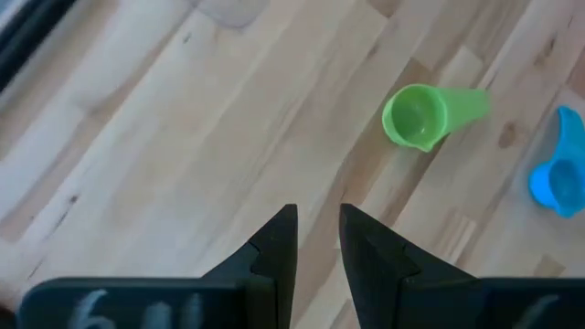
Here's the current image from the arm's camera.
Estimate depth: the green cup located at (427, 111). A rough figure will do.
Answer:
Estimated at 32 cm.
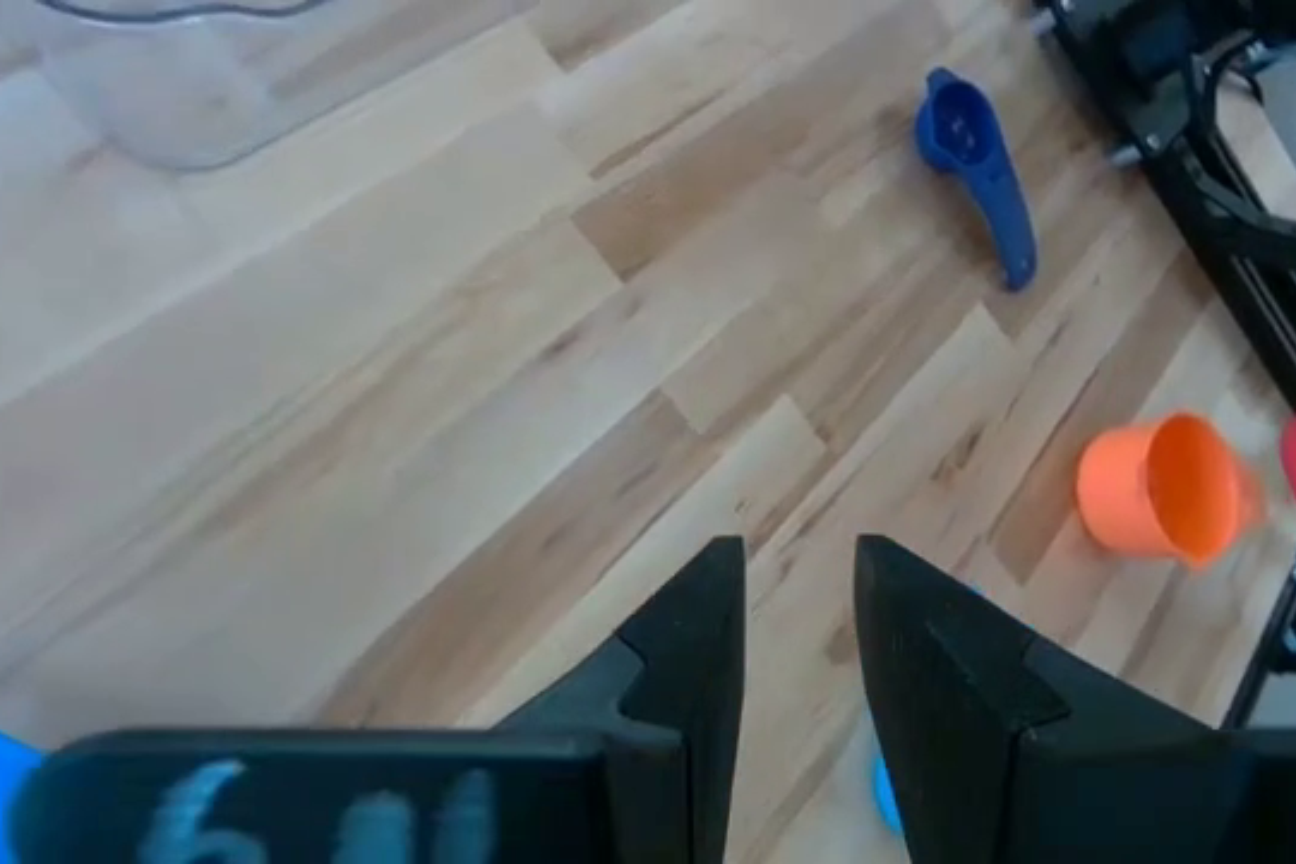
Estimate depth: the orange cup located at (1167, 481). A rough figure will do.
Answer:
Estimated at 47 cm.
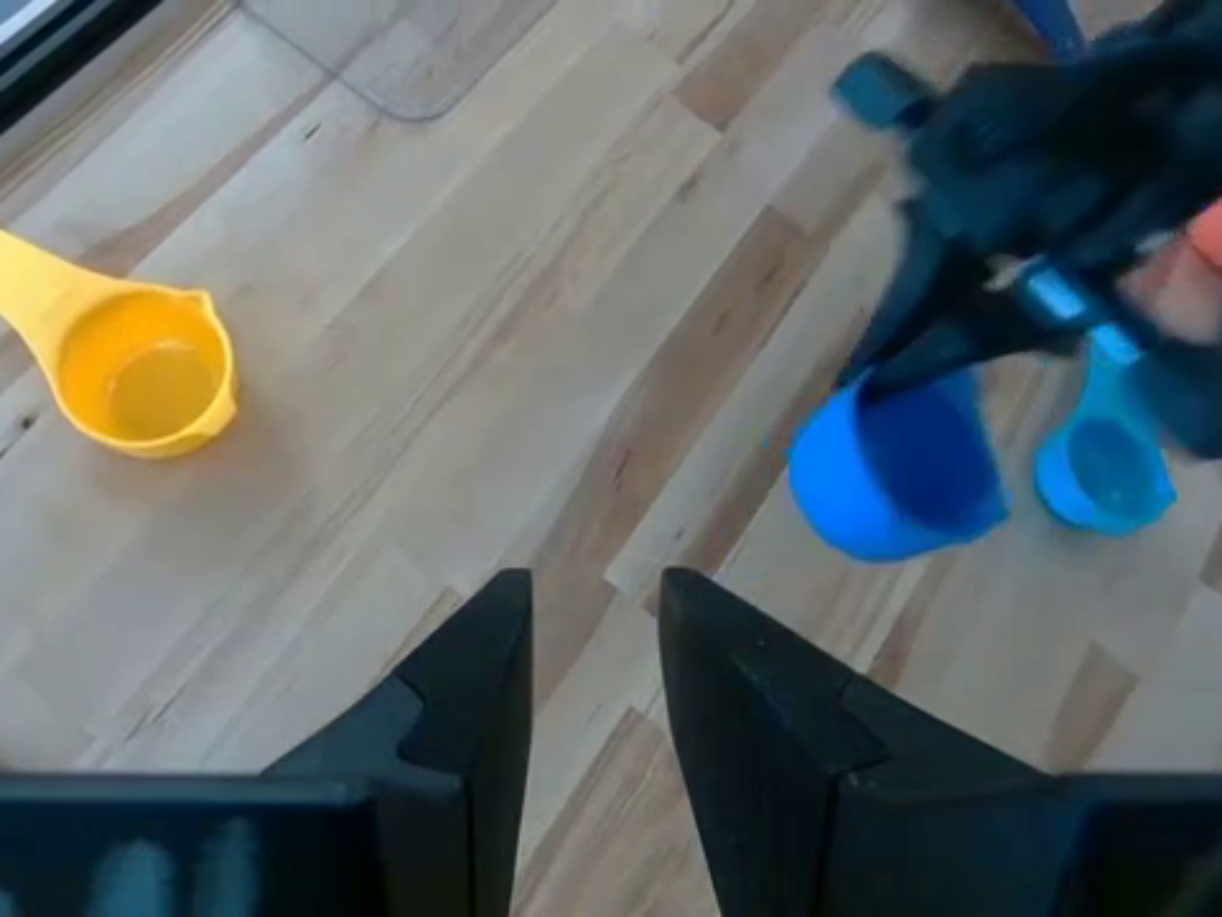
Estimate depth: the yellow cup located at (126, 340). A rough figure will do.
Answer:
Estimated at 37 cm.
